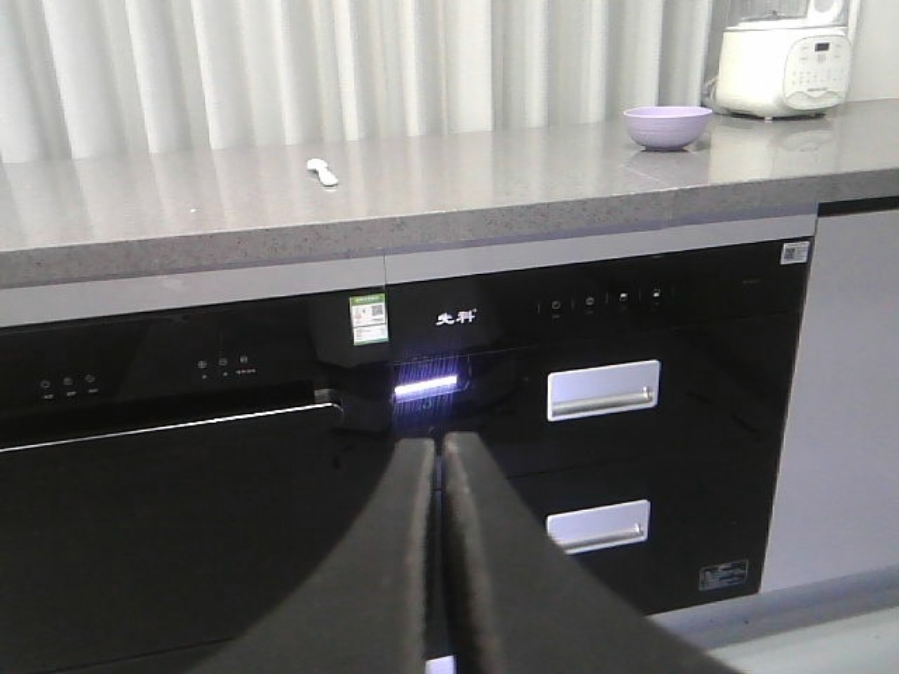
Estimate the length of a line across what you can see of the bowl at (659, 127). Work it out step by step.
Physical span ≈ 11.5 cm
Edges: (627, 127), (705, 127)
Apparent span = 705 − 627 = 78 px
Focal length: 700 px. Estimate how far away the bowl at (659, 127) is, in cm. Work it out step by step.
Distance = focal length × physical span ÷ apparent span = 700 × 11.5 ÷ 78 = 103.2 cm
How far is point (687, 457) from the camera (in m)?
1.039
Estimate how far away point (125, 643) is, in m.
0.957
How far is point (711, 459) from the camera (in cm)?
105.0
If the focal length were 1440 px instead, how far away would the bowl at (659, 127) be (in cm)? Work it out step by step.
Distance = focal length × physical span ÷ apparent span = 1440 × 11.5 ÷ 78 = 212.3 cm
